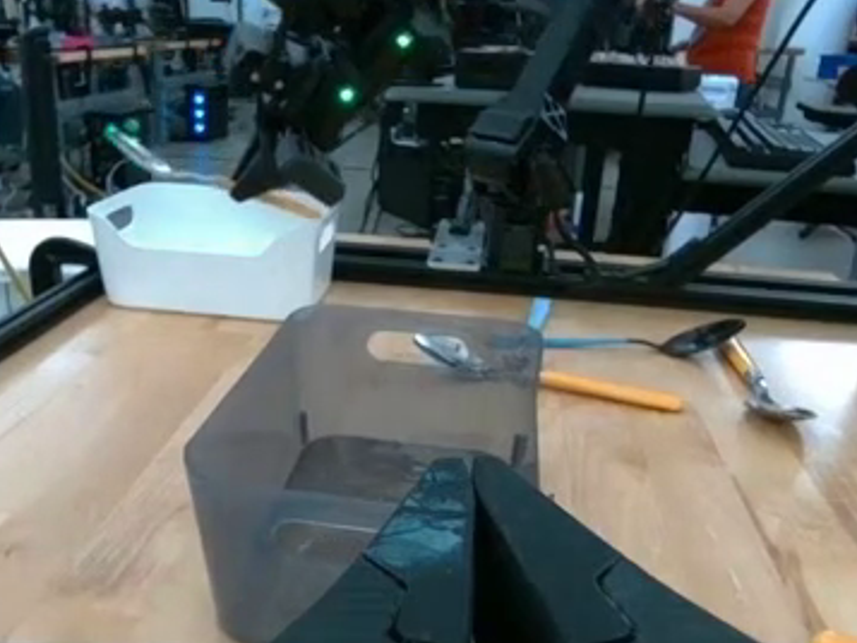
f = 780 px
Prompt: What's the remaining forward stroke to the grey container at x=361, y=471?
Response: 29.9 centimeters

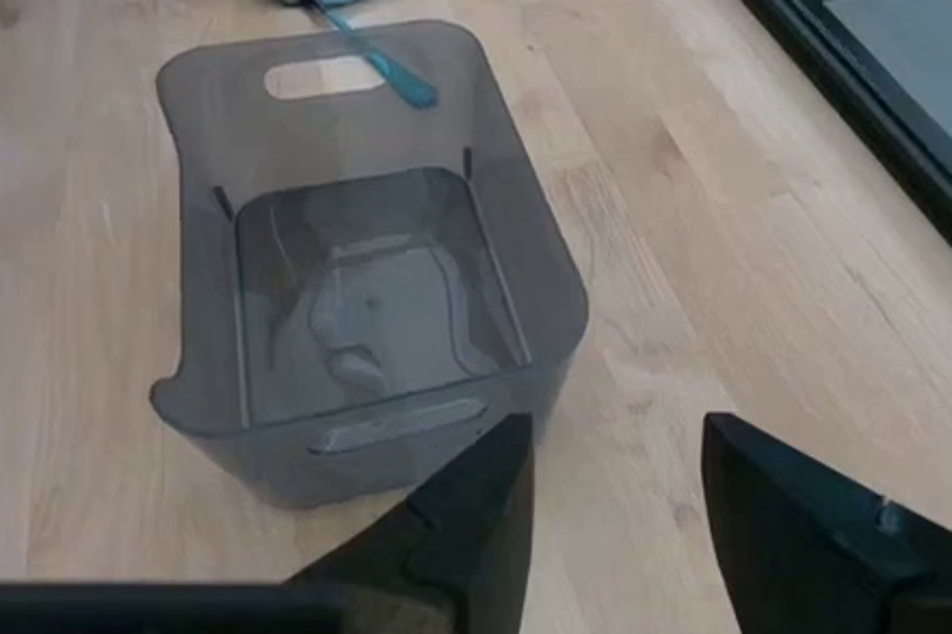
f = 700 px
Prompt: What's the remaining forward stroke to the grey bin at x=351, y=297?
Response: 21.6 centimeters

